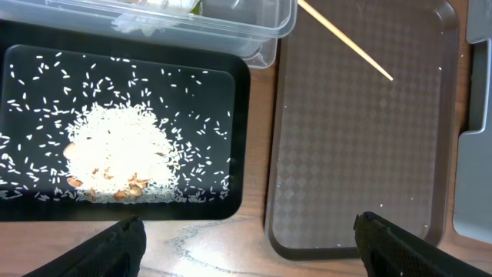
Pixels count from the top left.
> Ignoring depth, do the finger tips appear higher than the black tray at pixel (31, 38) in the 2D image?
no
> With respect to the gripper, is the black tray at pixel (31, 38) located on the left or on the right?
left
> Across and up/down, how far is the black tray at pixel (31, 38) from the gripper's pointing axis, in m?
0.225 m left; 0.053 m up
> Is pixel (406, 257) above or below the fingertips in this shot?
below
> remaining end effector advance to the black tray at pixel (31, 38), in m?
about 0.206 m
